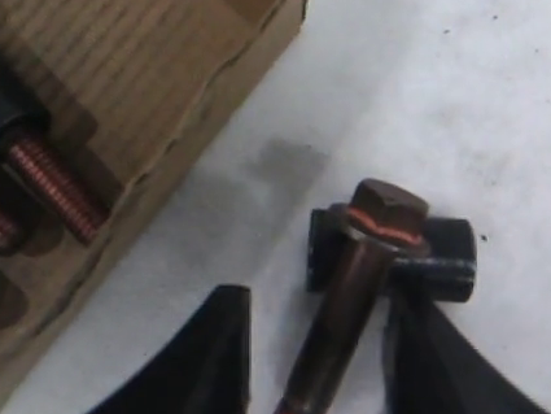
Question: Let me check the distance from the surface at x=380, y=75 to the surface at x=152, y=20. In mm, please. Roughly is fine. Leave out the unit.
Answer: 56

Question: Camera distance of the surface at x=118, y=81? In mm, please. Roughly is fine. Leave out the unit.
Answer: 150

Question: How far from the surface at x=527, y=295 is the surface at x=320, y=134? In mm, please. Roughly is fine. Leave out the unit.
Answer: 59

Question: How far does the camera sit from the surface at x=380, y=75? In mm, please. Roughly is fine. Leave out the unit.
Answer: 149

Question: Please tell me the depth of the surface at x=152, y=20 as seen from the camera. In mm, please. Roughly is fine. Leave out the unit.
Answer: 151

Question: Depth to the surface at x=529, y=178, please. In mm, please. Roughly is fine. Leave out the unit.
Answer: 145

